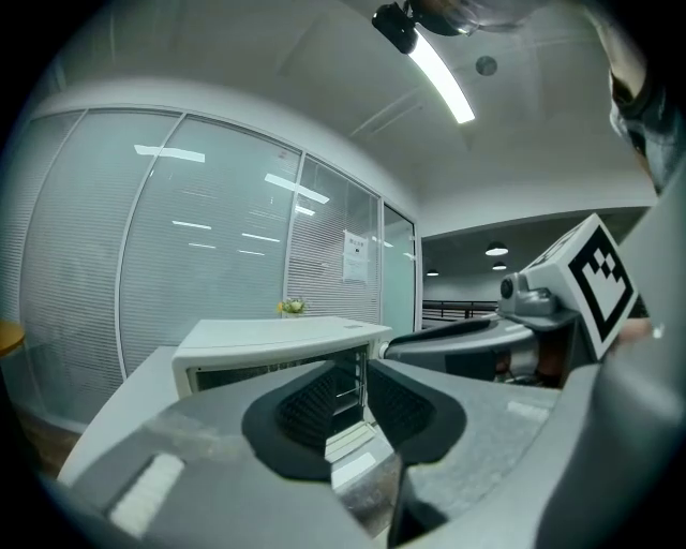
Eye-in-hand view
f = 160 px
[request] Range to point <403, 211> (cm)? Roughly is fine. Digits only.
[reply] 227
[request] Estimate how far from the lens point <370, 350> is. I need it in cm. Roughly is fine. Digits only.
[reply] 34
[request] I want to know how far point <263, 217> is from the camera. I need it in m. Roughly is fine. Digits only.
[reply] 1.05
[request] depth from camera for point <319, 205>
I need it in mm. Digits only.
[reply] 1364
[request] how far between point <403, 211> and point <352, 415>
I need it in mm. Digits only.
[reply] 2496
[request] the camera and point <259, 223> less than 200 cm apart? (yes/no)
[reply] Yes.
